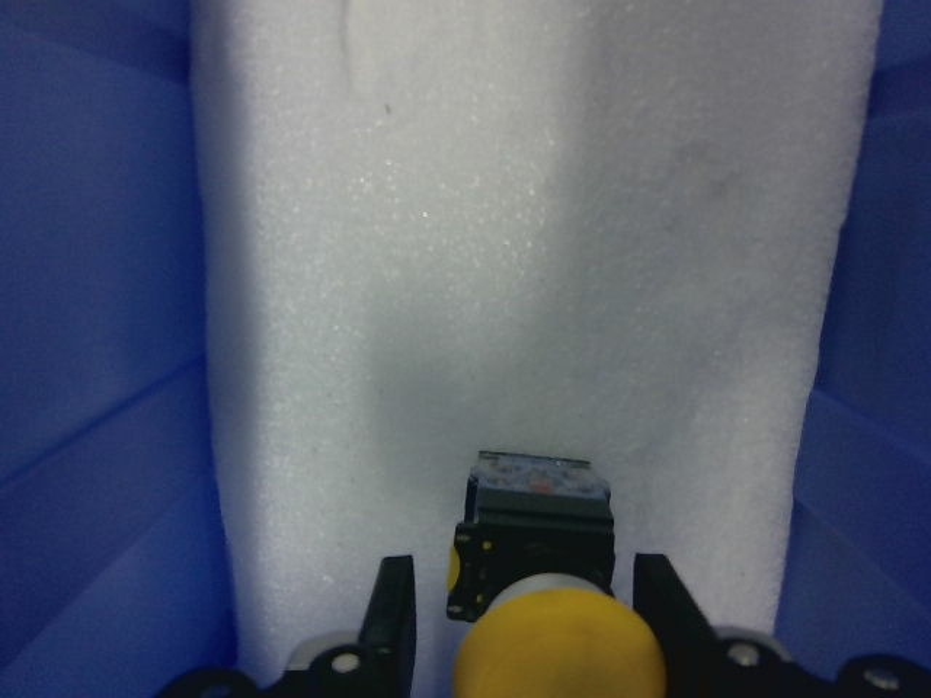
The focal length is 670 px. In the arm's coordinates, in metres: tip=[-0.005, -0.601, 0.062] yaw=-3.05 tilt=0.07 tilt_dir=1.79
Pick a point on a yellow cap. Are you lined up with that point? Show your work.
Yellow cap: pixel (560, 647)
Spot straight below the gripper: (512, 529)
Error right in the picture: about 0.003 m
Error up in the picture: about 0.013 m, after correcting for the viewing angle (in raw pixels, the point is below the landing spot)
Picture right, in the arm's axes = (cos(yaw), sin(yaw)) = (cos(-3.05), sin(-3.05)) = (-0.996, -0.091)
Picture up, in the arm's axes = (-sin(yaw), cos(yaw)) = (0.091, -0.996)
Move = error right * picture right + error up * picture up = 0.003 * (-0.996, -0.091) + 0.013 * (0.091, -0.996) = (-0.002, -0.013) m
New position = tip + move = (-0.005, -0.601) + (-0.002, -0.013) = (-0.007, -0.614) m
Distance to move = sqrt((-0.002)^2 + (-0.013)^2) = 0.013 m
Lined up (within 0.02 m)? 0.013 < 0.02, so yes
